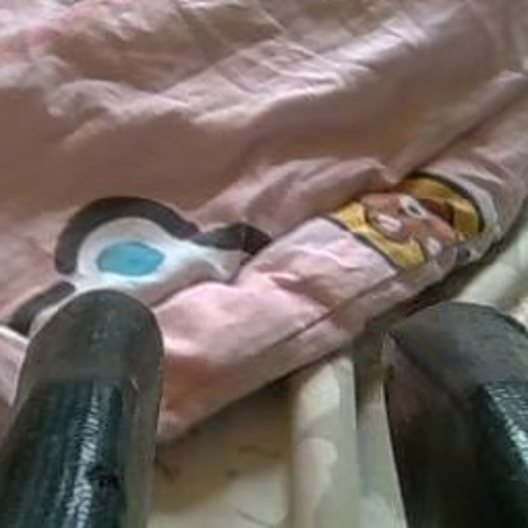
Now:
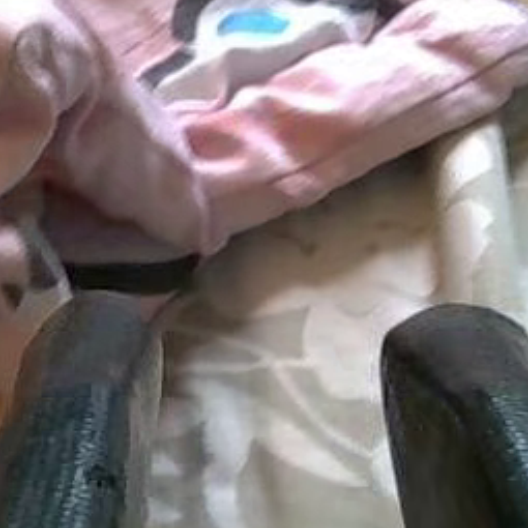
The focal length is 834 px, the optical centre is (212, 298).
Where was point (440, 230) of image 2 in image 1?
[292, 463]
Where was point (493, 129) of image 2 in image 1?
[345, 361]
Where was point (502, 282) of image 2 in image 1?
[343, 518]
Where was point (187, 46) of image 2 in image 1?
[68, 277]
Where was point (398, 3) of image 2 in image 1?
[264, 238]
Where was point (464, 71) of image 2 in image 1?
[319, 310]
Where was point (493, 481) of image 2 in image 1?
on the gripper
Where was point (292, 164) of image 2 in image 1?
hidden
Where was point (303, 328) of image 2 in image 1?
out of view
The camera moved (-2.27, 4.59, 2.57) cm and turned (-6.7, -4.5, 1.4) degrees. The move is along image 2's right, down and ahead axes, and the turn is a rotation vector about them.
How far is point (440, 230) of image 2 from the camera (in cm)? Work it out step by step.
In image 1: (292, 463)
Lens distortion: small
With the camera's turn undone = (292, 463) rotated by (6.7, 4.5, -1.4) degrees = (360, 362)
Parallax in y = 362 - 230 = 132 px
Pixels from centre = 362 - 298 = 64 px
Depth = (focal length × move down - pixels from centre × move ahead) / parallax = (834 × 4.59 - 64 × 2.57) / 132 = (3828.06 - 164.48) / 132 = 3663.58 / 132 = 27.8 cm
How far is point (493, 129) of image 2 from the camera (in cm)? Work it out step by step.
In image 1: (345, 361)
Lens distortion: small
With the camera's turn undone = (345, 361) rotated by (6.7, 4.5, -1.4) degrees = (413, 259)
Parallax in y = 259 - 129 = 130 px
Pixels from centre = 259 - 298 = -39 px
Depth = (focal length × move down - pixels from centre × move ahead) / parallax = (834 × 4.59 - (-39) × 2.57) / 130 = (3828.06 - (-100.23)) / 130 = 3928.29 / 130 = 30.2 cm
